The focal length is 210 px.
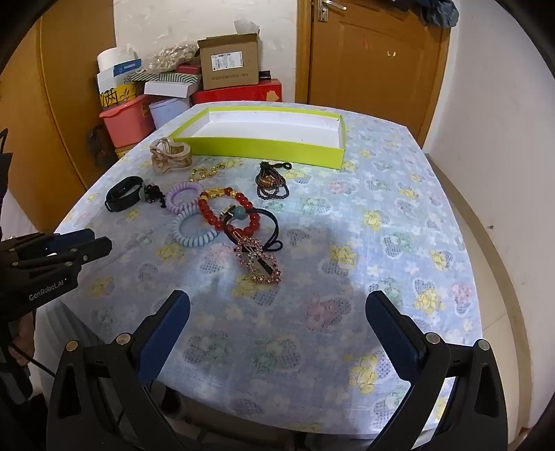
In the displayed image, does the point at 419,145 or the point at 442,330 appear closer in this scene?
the point at 442,330

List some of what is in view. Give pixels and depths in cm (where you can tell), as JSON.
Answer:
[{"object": "green tray", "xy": [278, 147], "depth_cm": 27.8}, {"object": "dark bead strand", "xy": [272, 182]}]

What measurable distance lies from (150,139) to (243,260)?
0.39m

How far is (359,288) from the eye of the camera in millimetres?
167

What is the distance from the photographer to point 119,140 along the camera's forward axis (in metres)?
0.72

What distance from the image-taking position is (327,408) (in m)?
0.11

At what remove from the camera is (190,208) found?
0.723ft

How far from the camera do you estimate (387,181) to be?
0.27 m

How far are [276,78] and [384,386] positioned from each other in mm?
1167

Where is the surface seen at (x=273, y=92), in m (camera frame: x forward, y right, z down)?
(0.799, -0.013, -0.623)

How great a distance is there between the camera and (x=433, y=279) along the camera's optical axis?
167mm

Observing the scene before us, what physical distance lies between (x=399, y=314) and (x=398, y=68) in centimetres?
130.8

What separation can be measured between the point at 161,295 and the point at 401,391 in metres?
0.21

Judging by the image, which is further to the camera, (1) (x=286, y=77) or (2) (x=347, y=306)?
(1) (x=286, y=77)

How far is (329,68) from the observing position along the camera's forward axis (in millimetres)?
802

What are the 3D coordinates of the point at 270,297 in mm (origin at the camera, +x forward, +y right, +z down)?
(164, -5, 51)

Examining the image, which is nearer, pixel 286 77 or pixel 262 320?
pixel 262 320

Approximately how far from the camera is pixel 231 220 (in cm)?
21.2
